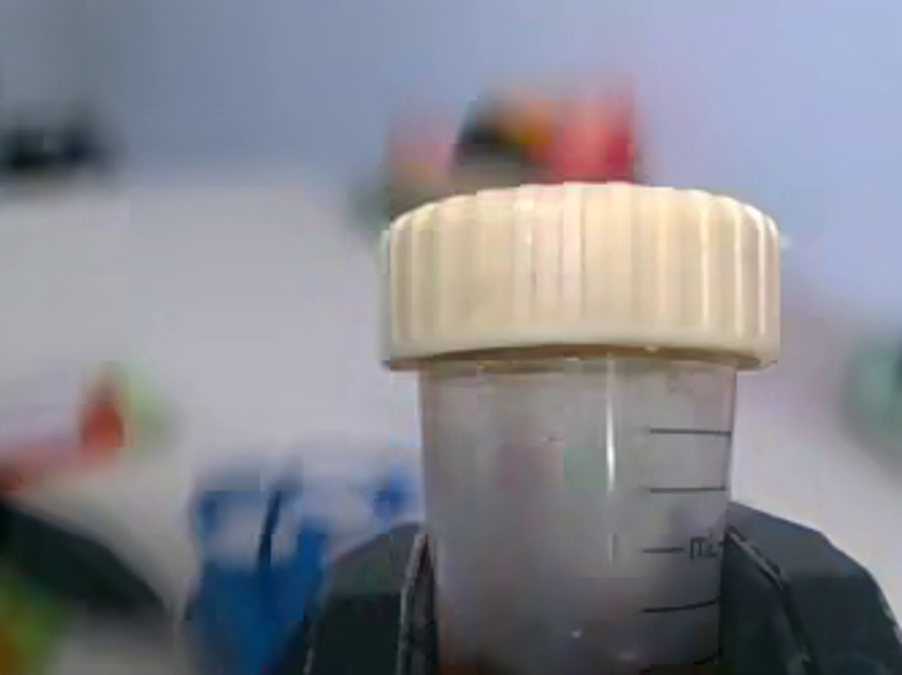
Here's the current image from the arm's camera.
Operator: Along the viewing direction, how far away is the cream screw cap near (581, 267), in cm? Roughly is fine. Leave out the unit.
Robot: 8
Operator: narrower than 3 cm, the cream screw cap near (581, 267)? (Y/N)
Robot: Y
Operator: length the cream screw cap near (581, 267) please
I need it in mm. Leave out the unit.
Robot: 31
